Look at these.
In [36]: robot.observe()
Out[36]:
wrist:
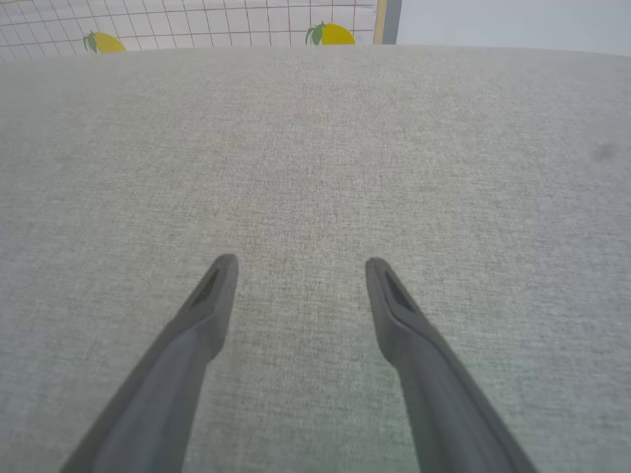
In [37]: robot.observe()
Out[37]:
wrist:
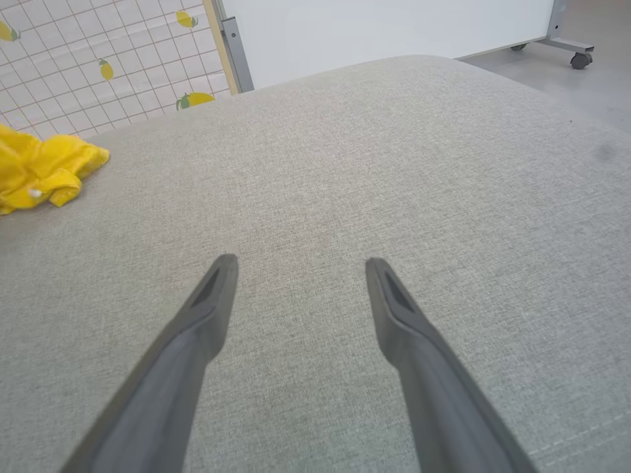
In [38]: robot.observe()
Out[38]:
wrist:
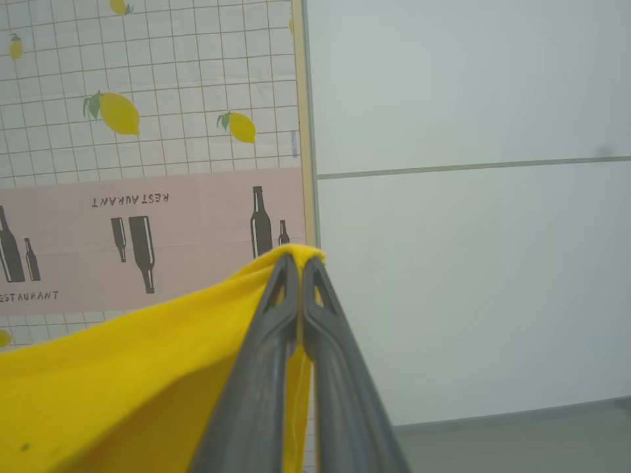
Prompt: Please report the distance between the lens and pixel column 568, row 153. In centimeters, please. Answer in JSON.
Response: {"estimate_cm": 87.3}

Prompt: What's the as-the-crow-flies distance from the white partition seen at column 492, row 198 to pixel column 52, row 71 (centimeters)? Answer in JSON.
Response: {"estimate_cm": 108.3}

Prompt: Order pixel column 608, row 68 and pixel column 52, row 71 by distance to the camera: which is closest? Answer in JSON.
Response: {"estimate": "pixel column 52, row 71"}

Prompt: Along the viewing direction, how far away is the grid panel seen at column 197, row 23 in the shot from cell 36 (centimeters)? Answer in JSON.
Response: {"estimate_cm": 74.2}

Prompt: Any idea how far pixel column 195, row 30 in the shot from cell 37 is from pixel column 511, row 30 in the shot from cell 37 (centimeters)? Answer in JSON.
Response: {"estimate_cm": 112.2}

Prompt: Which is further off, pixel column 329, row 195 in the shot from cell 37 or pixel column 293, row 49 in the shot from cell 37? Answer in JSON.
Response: {"estimate": "pixel column 293, row 49 in the shot from cell 37"}

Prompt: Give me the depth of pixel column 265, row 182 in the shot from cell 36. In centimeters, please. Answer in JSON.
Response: {"estimate_cm": 16.5}

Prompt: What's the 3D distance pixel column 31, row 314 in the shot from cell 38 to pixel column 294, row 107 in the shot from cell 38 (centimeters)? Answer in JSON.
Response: {"estimate_cm": 77.9}

